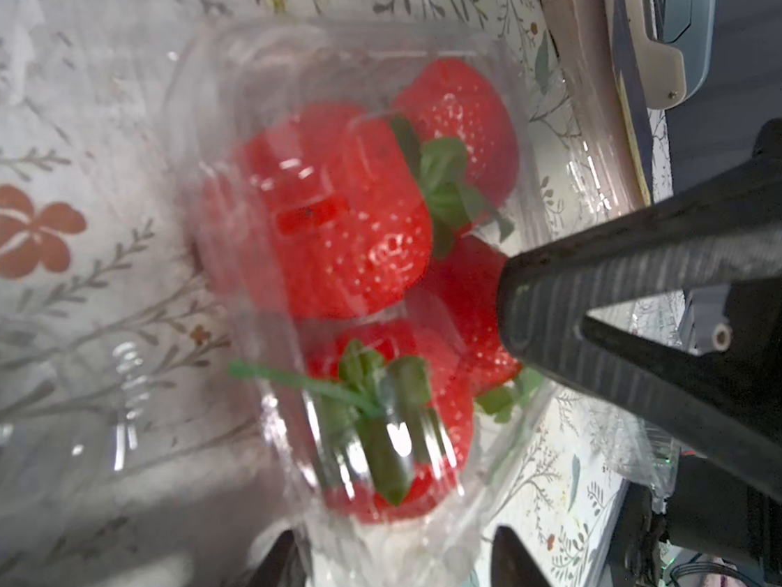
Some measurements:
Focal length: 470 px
<question>left/right distance from the fingertips to the strawberry located at (327, 202)
In centimetres, please.</question>
<answer>1.1 cm left</answer>
<question>How far should the end effector advance along its axis to be level with the strawberry located at (327, 202) (centimetres)?</question>
<answer>1.2 cm</answer>
